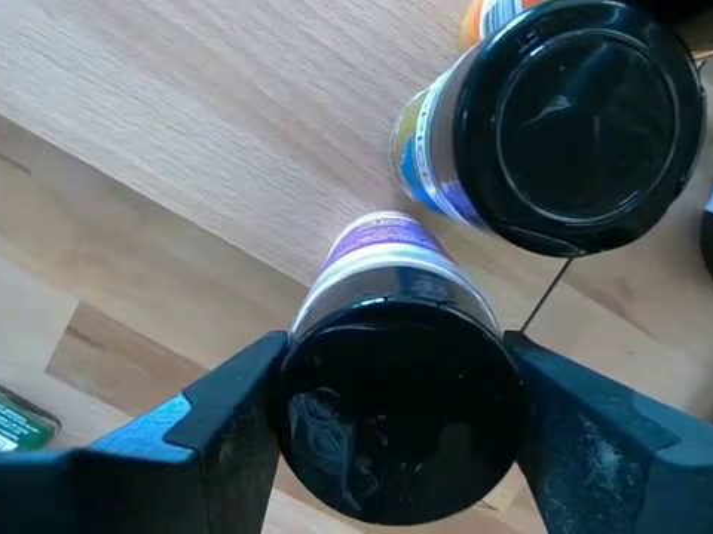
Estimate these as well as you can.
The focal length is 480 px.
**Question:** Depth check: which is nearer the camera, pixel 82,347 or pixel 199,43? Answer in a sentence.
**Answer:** I'd say pixel 199,43.

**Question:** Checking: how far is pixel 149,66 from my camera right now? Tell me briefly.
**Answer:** 17.1 centimeters.

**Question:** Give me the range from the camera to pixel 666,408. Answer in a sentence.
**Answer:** The depth is 7.0 centimeters.

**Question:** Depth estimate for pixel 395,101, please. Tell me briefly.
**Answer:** 17.8 centimeters.

